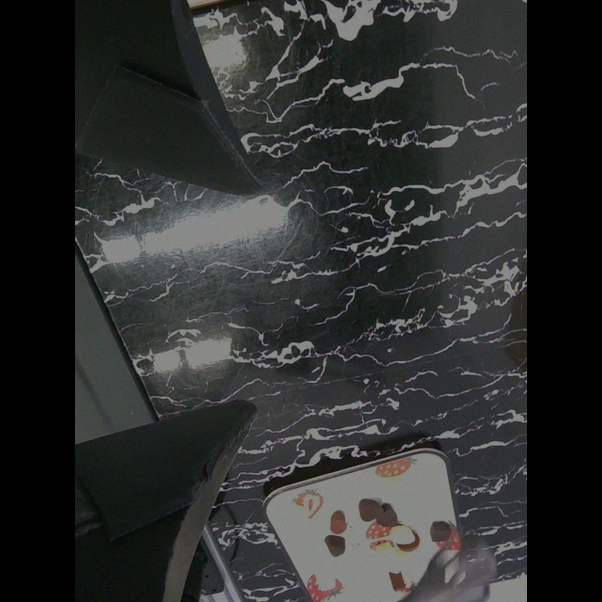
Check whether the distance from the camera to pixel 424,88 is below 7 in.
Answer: No
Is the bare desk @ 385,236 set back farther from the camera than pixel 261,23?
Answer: Yes
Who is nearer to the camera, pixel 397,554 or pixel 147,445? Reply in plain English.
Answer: Pixel 147,445.
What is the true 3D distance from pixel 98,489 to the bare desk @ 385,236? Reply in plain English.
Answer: Around 13.3 in.
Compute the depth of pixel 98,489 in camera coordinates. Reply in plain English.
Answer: It's about 3.2 in away.
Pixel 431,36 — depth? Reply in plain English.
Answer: Somewhere near 12.0 in.
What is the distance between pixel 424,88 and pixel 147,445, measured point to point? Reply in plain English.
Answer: Straight line: 13.8 in.
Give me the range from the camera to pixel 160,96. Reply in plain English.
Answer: About 3.1 in from the camera.
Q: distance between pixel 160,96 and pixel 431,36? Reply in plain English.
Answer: Roughly 12.6 in.
